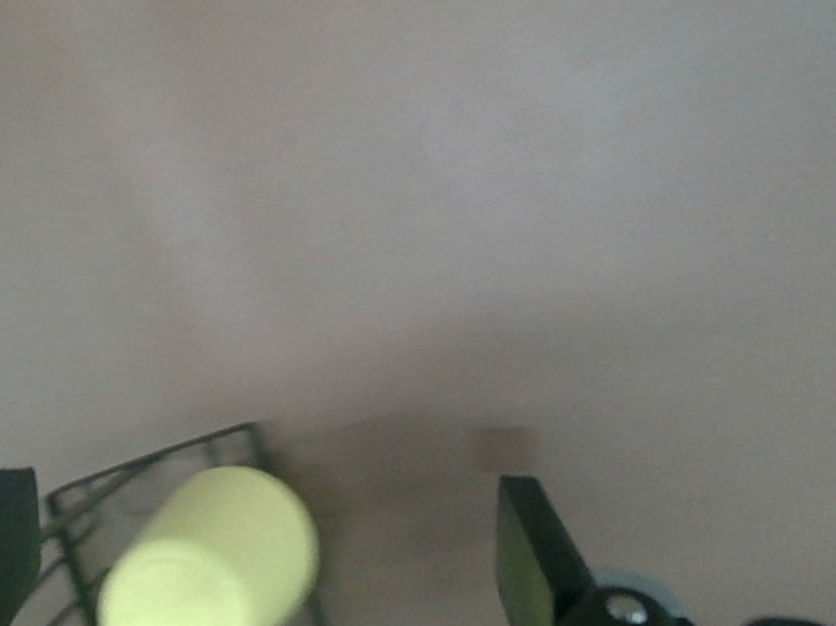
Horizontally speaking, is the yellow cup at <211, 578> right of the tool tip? No.
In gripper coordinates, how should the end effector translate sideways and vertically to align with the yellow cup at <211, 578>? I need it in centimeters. left 3.0; down 8.8
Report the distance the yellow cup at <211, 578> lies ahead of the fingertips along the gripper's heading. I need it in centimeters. 10.8
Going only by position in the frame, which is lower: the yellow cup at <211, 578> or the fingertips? The yellow cup at <211, 578>.
